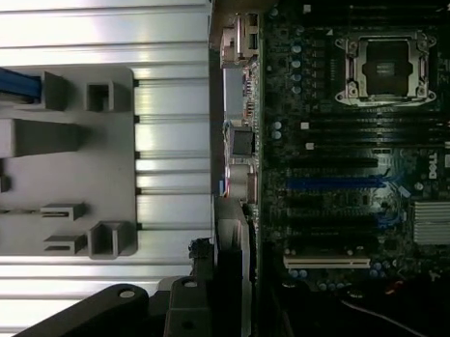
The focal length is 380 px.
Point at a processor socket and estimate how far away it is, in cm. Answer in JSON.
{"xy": [387, 64], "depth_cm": 38.5}
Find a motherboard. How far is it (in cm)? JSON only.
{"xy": [382, 94], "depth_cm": 38.6}
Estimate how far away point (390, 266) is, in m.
0.396
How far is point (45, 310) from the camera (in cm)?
43.2
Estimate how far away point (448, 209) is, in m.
0.386
